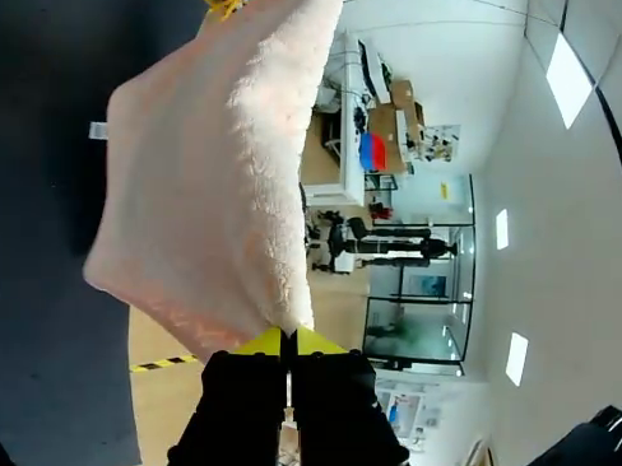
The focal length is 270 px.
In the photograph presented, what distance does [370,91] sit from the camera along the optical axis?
1884 millimetres

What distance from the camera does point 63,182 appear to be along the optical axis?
272 millimetres

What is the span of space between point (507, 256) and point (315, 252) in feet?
8.893

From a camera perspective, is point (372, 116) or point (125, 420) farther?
point (372, 116)

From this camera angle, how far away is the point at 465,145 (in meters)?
3.505

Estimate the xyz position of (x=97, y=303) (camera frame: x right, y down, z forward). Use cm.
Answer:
(-35.2, 11.8, 33.1)

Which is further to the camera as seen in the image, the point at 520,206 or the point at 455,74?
the point at 520,206

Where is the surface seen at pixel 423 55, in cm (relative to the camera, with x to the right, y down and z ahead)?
(116.0, -176.4, 208.0)

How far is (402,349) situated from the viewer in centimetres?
425.8

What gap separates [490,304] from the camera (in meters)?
3.409

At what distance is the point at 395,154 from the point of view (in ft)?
8.707

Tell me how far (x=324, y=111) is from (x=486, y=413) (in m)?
4.252

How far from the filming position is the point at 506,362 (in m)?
2.344

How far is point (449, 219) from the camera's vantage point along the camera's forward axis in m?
4.428

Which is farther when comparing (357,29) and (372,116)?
(372,116)

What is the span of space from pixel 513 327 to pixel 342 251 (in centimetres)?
239.1

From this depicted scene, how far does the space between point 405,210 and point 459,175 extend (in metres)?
1.274

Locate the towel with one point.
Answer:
(210, 176)
